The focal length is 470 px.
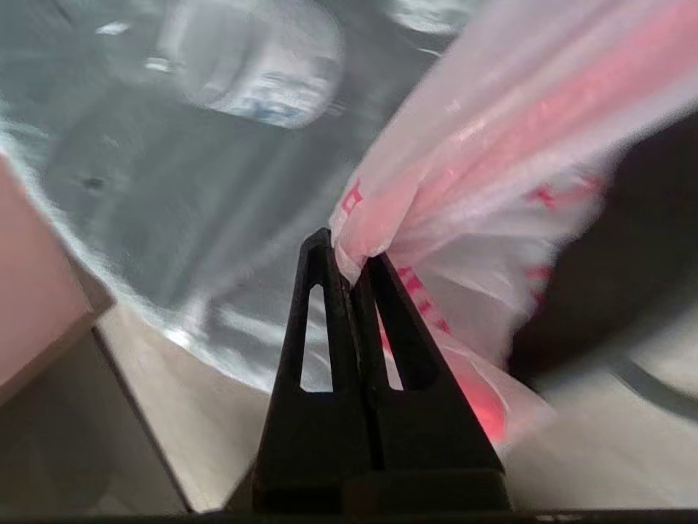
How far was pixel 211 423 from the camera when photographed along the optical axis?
0.868 meters

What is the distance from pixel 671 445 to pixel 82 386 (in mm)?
936

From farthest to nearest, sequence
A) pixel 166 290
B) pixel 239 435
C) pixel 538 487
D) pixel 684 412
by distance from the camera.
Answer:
pixel 239 435 → pixel 538 487 → pixel 684 412 → pixel 166 290

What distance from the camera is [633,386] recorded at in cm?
46.8

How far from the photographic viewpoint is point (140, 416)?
0.990 m

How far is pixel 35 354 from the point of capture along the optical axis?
0.628 metres

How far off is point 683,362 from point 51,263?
2.461 feet

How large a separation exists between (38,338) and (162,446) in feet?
1.711

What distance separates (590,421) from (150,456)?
0.951 m

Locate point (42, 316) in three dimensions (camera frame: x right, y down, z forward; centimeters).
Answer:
(-44.0, 7.7, 62.7)

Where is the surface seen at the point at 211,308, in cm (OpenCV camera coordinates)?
(-6.3, 2.1, 20.8)

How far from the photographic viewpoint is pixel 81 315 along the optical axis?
0.687 m

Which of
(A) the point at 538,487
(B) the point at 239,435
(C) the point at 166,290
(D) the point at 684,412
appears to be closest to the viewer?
(C) the point at 166,290

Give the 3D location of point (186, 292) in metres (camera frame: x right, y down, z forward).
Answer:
(-0.076, 0.014, 0.210)

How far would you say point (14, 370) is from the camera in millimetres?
603

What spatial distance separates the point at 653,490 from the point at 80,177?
63.2 centimetres

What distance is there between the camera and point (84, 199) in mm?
196

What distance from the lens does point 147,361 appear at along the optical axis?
2.706 ft

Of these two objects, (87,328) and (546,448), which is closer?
(546,448)

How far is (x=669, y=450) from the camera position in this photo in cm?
50.1

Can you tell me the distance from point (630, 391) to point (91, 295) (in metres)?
0.713
